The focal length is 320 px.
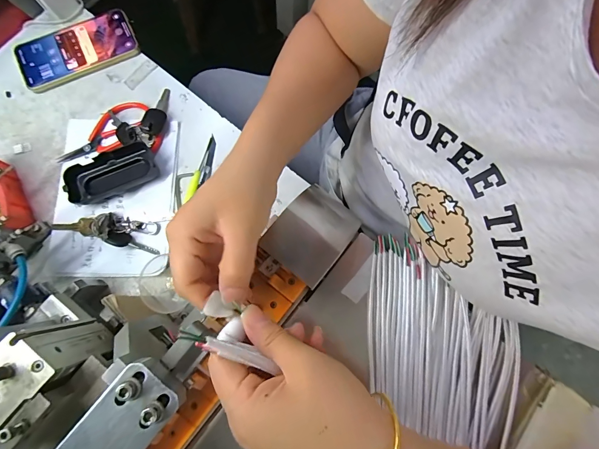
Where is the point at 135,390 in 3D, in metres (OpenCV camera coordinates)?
(-0.096, 0.097, 0.191)

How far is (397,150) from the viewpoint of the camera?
23.6cm

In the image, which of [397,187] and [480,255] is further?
[397,187]

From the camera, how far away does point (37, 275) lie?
1.336ft

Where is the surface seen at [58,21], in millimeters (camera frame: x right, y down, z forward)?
(-354, -300, 473)

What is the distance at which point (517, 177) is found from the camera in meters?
0.18

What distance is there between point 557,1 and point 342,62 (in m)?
0.20

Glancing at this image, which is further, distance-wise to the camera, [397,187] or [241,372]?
[397,187]

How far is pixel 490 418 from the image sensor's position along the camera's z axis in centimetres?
27.7

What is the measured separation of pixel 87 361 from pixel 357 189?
0.990 ft

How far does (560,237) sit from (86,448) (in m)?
0.28

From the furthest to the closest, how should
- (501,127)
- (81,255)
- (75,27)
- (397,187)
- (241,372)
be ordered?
(75,27) → (81,255) → (397,187) → (241,372) → (501,127)

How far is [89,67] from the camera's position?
453 mm

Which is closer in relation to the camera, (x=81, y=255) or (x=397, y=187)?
(x=397, y=187)

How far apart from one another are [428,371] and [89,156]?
477 mm

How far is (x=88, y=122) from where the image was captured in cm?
44.5

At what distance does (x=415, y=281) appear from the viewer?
293 mm

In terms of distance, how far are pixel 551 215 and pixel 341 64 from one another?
0.23 meters

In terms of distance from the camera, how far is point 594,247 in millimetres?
158

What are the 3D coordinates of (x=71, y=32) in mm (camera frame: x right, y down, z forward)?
(-328, -276, 464)

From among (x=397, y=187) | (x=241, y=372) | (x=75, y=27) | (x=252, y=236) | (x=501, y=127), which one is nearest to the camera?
(x=501, y=127)

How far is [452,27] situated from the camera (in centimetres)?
17.5

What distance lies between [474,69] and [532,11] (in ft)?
0.10
